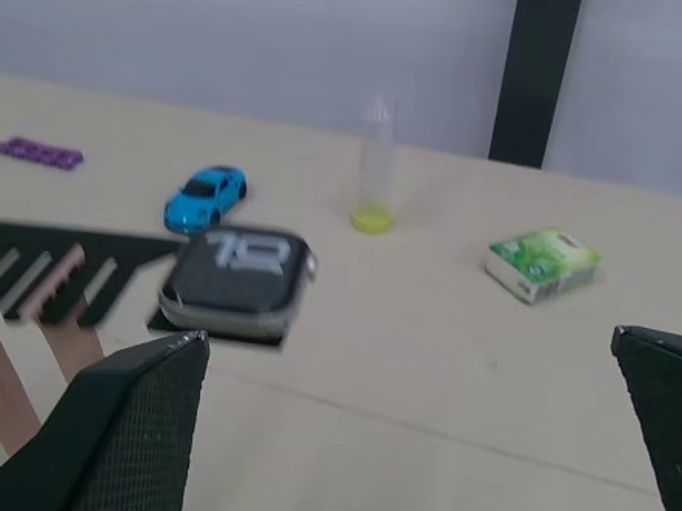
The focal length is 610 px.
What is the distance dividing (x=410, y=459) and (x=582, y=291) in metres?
0.221

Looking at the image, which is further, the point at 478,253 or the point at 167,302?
the point at 478,253

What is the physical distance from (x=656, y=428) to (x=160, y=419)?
73mm

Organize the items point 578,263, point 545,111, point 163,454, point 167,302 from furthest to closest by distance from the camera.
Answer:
1. point 545,111
2. point 578,263
3. point 167,302
4. point 163,454

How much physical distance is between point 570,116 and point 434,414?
53.4 centimetres

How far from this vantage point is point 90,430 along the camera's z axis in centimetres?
6.7

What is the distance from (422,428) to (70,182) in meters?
0.426

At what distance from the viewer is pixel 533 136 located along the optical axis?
779 mm

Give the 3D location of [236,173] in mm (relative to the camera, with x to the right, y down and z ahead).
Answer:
(-96, -76, 570)

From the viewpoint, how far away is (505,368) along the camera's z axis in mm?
397

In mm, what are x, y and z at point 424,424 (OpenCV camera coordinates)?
(50, 101, 357)

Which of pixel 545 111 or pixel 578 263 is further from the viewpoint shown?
pixel 545 111

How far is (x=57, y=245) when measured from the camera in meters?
0.177

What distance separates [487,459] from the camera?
336 mm

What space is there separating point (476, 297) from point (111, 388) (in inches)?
16.20

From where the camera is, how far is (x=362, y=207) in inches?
21.26

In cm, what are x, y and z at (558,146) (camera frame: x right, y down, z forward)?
(28.1, -14.0, 78.5)

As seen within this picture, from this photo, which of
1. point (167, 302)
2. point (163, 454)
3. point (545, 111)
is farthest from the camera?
point (545, 111)

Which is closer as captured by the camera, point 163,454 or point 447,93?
point 163,454

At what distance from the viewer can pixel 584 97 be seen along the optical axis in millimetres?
745

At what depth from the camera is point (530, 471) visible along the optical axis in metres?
0.330

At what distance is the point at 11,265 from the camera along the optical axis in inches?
6.75

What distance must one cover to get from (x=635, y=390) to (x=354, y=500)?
0.797 ft
